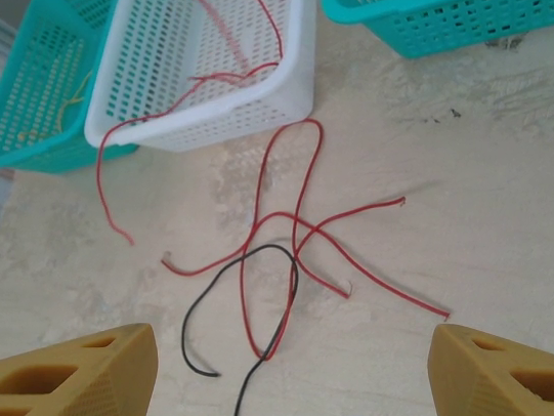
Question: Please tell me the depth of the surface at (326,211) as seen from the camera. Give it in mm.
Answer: 373

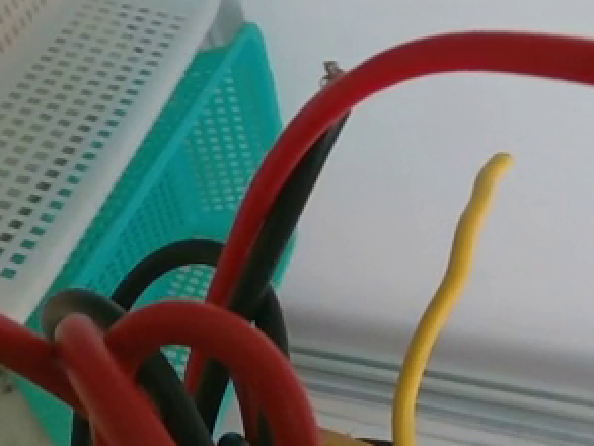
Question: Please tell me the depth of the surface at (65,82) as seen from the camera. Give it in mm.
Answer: 507

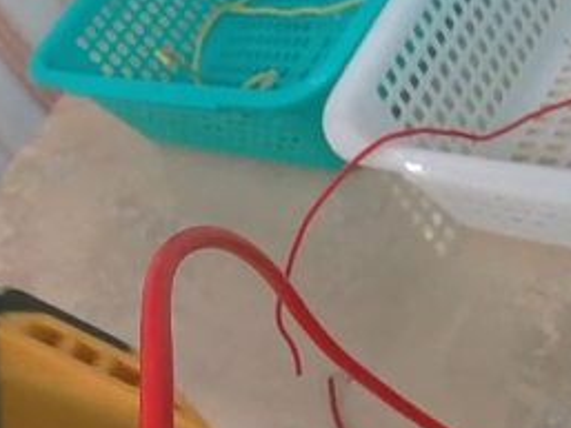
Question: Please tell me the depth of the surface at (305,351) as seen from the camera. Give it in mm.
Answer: 494

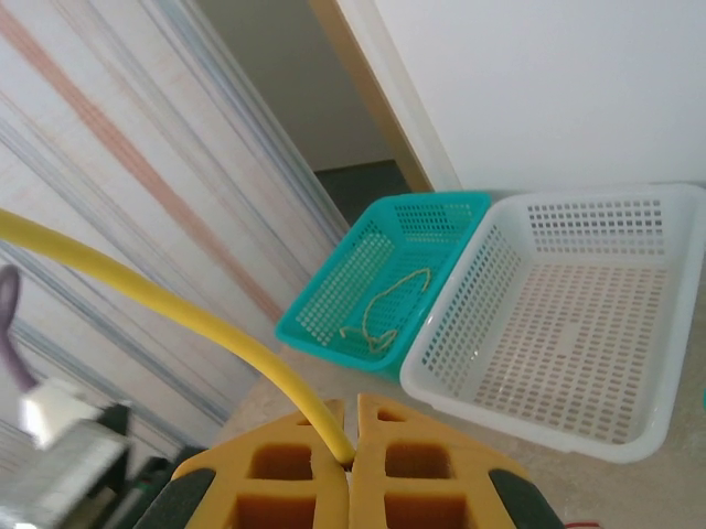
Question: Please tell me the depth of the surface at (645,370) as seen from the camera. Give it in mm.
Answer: 471

